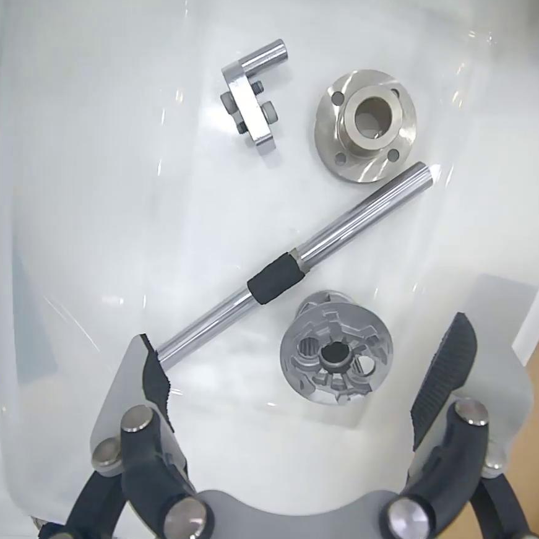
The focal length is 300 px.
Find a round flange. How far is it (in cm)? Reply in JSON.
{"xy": [365, 124], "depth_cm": 16.6}
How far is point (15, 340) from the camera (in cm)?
20.5
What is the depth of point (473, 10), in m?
0.152
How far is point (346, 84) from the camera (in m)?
0.162
